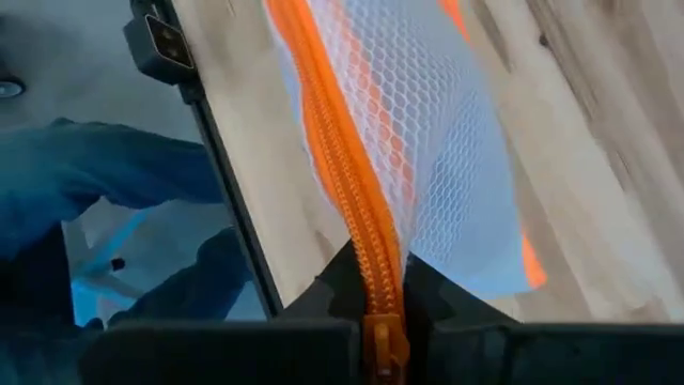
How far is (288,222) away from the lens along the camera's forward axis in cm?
30.7

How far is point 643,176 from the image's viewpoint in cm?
23.8

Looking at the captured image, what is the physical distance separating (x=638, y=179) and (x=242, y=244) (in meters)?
0.313

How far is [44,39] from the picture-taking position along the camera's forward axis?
129.3 cm

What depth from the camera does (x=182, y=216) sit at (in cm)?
112.7

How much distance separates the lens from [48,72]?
1.292m

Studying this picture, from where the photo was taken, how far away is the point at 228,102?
1.045 ft

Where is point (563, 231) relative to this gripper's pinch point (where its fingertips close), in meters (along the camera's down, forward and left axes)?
(0.009, 0.143, -0.154)

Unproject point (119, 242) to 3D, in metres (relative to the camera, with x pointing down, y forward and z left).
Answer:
(0.167, 1.178, 0.753)

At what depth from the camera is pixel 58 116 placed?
1.289 m

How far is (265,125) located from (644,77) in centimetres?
28.7

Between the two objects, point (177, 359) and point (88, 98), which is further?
point (88, 98)

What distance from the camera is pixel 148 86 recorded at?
1.187m

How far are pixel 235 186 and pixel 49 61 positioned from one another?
147.3 cm

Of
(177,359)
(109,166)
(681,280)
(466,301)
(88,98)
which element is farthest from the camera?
(88,98)

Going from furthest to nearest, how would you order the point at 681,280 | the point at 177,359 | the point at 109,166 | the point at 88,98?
the point at 88,98 > the point at 109,166 > the point at 681,280 > the point at 177,359

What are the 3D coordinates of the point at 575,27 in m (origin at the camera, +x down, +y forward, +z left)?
(-0.120, 0.248, -0.171)

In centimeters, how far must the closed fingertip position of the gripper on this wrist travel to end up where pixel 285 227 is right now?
20.7

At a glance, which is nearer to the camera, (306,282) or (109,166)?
(306,282)

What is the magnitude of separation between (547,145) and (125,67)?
1380 mm

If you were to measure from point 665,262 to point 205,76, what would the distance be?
39.2 cm

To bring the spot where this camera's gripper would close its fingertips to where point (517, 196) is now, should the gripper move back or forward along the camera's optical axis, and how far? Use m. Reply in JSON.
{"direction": "forward", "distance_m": 0.151}

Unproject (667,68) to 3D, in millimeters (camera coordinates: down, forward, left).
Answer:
(-85, 235, -224)

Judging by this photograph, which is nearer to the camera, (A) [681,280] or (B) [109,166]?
(A) [681,280]

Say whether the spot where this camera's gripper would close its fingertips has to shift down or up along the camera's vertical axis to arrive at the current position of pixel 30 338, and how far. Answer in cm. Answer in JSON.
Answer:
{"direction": "down", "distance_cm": 21.1}

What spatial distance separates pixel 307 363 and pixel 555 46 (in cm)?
29.8

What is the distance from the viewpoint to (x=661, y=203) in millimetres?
235
